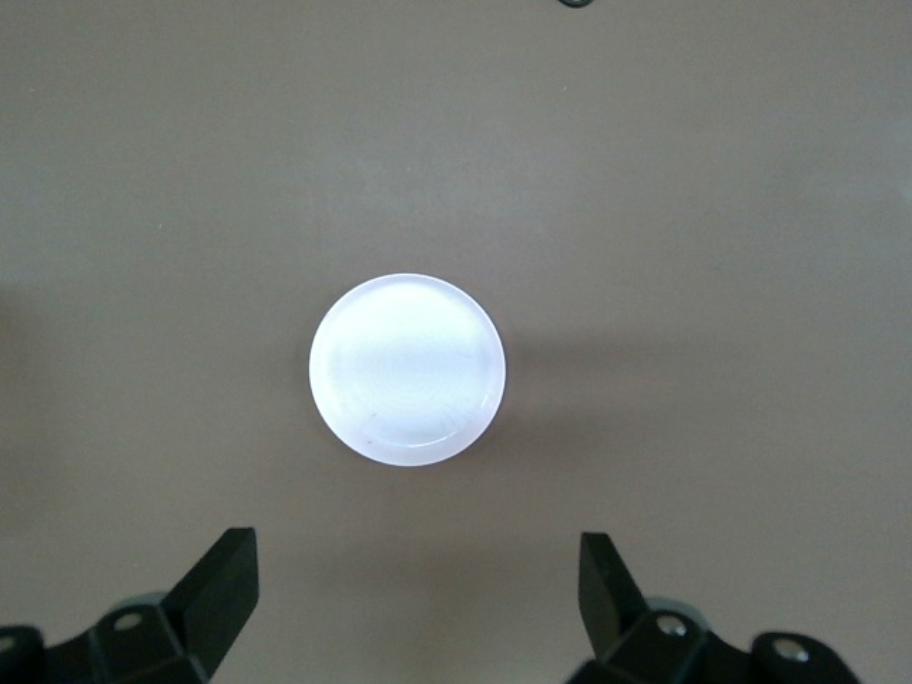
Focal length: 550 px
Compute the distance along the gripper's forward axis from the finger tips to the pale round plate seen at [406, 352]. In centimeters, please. That'd be 37.7 cm.
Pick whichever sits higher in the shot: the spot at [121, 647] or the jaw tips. In the shot, the jaw tips appear higher than the spot at [121, 647].
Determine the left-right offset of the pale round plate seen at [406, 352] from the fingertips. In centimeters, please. 3.7 cm left or so.
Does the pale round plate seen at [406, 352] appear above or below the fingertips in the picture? In the picture, the pale round plate seen at [406, 352] is above the fingertips.
